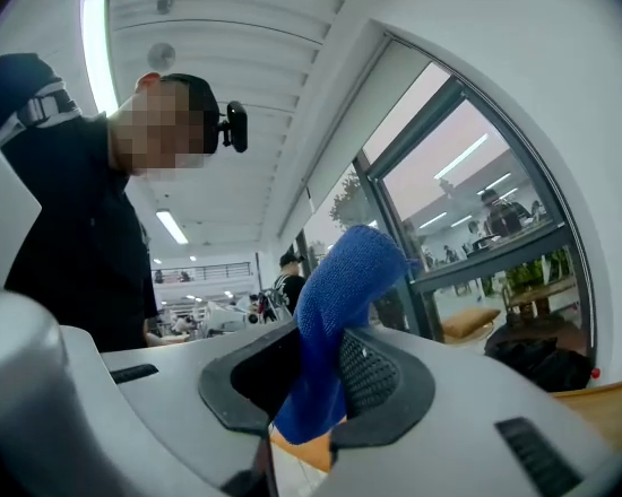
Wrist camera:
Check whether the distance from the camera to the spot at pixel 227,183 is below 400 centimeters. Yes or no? yes
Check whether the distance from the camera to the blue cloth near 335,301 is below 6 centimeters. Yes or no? no
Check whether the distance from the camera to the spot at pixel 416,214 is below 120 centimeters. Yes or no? yes
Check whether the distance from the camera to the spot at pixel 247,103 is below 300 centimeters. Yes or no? yes
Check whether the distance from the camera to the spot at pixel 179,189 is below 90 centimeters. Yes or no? no
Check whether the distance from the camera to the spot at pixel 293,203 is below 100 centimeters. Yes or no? no
